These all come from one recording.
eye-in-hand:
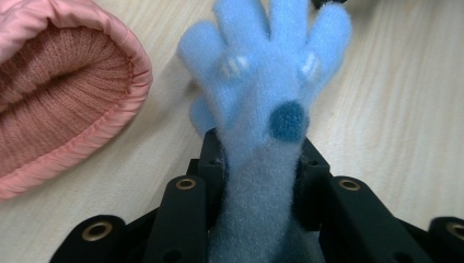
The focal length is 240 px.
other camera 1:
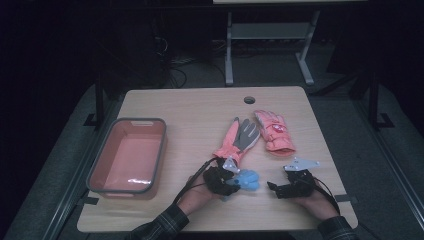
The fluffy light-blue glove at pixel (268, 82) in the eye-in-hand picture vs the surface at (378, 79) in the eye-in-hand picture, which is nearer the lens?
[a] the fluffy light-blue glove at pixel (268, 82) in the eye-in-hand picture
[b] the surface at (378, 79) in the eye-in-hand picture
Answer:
a
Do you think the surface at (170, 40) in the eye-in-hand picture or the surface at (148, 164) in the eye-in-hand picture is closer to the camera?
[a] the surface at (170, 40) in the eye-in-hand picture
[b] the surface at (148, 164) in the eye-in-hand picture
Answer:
b
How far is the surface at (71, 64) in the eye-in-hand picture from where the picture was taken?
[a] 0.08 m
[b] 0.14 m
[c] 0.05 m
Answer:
a
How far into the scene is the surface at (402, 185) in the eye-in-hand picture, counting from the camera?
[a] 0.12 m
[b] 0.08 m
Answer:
a
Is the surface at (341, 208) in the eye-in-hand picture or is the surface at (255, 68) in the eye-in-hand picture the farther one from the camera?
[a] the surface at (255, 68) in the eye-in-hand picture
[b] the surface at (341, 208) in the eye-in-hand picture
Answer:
a
